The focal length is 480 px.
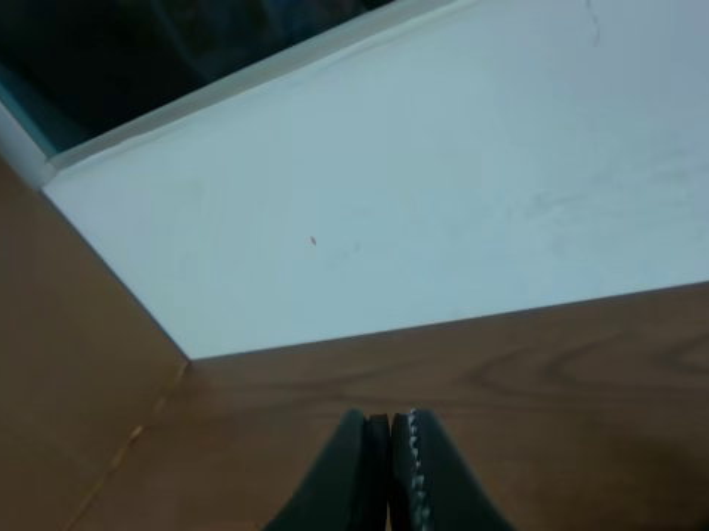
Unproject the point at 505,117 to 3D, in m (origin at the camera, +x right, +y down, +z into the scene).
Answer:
(0.147, -0.144, 0.455)

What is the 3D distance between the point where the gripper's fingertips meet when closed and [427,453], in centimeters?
2.3

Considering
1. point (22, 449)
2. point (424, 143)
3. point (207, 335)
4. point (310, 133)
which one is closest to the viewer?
point (424, 143)

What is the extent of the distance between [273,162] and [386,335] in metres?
0.276

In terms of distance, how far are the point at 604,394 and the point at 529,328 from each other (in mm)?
127

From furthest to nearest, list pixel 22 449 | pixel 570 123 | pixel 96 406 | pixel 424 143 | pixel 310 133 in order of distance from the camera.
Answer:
pixel 96 406
pixel 22 449
pixel 310 133
pixel 424 143
pixel 570 123

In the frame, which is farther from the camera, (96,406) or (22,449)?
(96,406)

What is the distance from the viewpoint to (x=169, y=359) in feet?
2.697

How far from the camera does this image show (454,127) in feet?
1.562

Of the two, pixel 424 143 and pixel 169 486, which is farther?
pixel 169 486

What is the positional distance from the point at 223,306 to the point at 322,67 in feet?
1.326

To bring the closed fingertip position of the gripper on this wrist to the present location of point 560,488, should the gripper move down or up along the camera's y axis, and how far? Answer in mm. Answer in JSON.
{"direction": "down", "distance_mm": 158}

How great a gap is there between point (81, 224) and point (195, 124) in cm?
28.2

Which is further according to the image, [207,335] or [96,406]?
[207,335]

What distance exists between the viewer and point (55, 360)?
66.7 centimetres

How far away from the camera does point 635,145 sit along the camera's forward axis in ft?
1.426

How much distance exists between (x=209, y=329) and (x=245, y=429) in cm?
21.1

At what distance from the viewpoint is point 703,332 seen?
17.65 inches

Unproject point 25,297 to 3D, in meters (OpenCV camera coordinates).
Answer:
(-0.424, 0.041, 0.649)

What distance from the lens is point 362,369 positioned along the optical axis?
631 mm

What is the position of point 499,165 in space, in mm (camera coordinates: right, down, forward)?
(151, -103, 486)

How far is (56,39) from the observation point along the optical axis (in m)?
0.627

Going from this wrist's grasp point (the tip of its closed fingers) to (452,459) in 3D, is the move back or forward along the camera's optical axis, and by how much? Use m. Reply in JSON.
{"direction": "back", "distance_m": 0.023}

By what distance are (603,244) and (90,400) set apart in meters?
0.702

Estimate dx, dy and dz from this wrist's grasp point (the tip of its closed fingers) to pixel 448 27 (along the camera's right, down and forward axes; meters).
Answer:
(0.078, -0.248, 0.329)

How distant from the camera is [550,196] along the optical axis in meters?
0.490

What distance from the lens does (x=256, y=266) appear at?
0.671 meters
